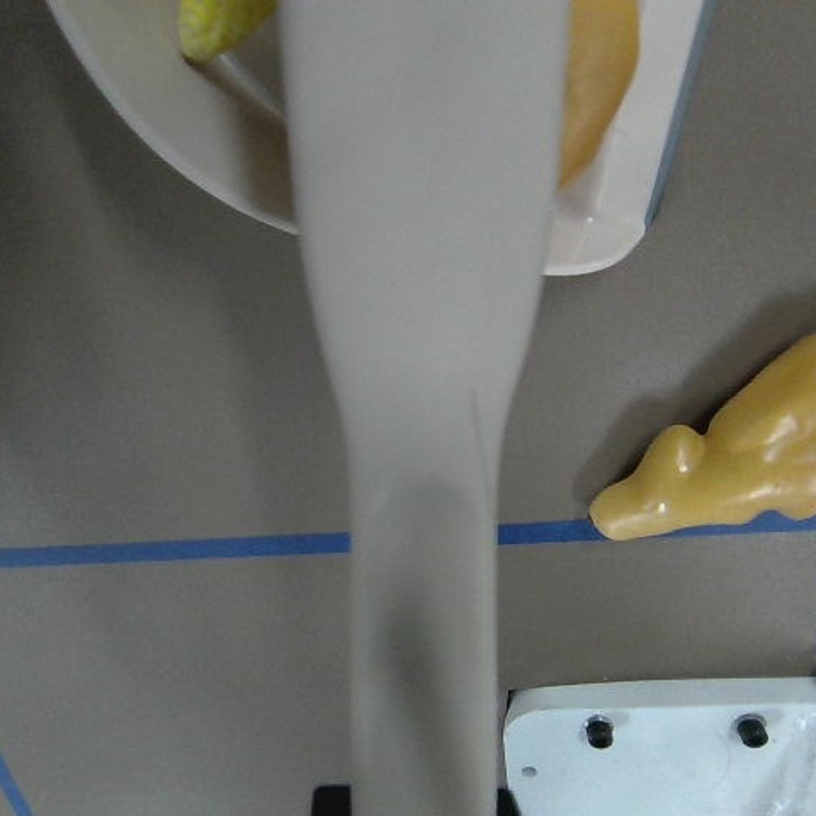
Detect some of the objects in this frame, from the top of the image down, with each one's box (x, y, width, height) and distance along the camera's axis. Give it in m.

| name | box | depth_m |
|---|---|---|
| white plastic part | [280, 0, 288, 816] | 0.117 |
| white plate | [48, 0, 663, 275] | 0.209 |
| white plastic part | [546, 0, 160, 275] | 0.242 |

